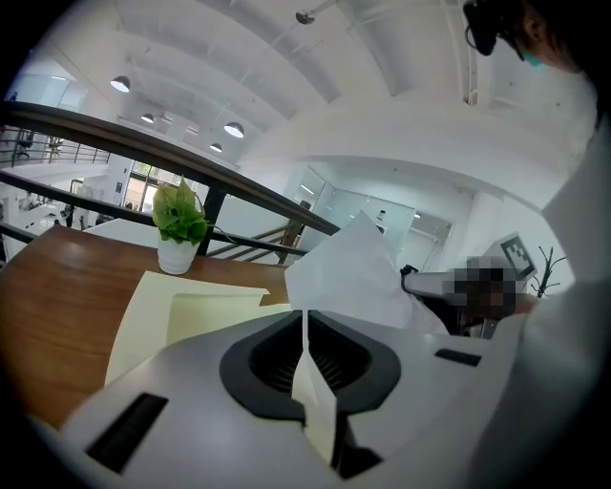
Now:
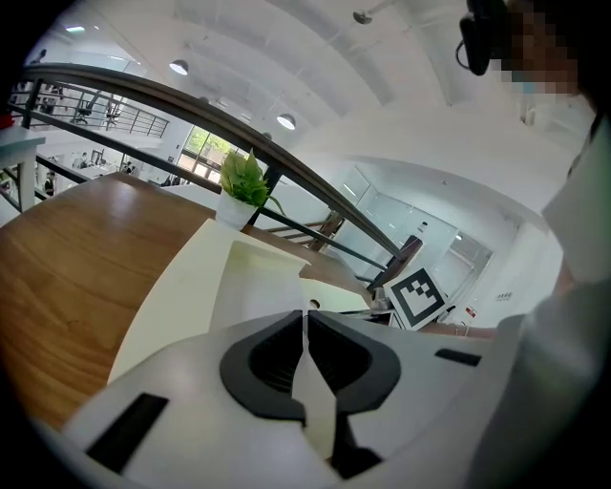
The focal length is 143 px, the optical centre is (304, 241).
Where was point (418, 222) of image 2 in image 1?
[376, 211]
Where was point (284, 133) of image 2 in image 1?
[232, 141]
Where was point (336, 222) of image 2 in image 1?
[298, 224]
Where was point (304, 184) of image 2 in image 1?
[251, 200]
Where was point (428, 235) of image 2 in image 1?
[387, 221]
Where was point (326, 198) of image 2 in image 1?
[279, 209]
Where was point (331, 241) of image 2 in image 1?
[295, 250]
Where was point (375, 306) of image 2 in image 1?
hidden
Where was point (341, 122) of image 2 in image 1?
[289, 125]
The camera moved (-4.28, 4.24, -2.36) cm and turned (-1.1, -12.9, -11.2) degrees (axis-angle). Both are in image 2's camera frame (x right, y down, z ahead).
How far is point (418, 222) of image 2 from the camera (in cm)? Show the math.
Same point in image 1: (376, 211)
Lens distortion: too large to triangulate
Depth ≈ 295.2 cm
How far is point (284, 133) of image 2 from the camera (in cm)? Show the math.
Same point in image 1: (232, 141)
Lens distortion: too large to triangulate
Depth ≈ 465.5 cm
